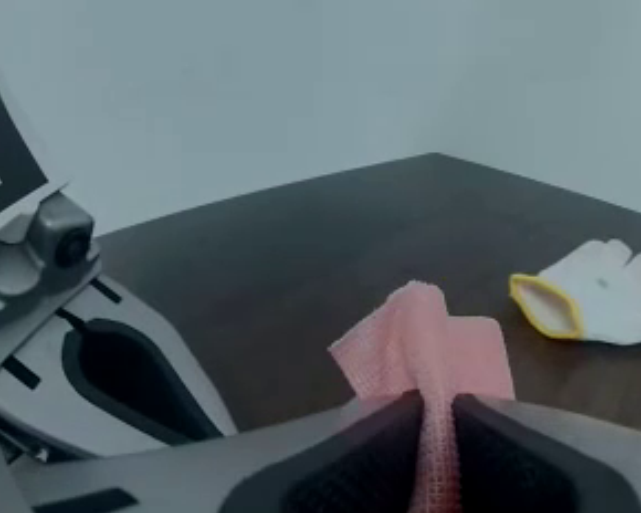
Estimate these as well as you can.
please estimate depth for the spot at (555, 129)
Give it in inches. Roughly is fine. Its depth is about 18 inches.
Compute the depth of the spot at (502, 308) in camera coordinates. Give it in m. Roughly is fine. 0.25 metres or so.
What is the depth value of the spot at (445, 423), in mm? Depth: 100 millimetres.
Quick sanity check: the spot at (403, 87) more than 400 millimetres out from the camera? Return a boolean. True
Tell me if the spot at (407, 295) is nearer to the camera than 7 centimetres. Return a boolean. False
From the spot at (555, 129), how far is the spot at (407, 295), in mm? 535 millimetres or so.
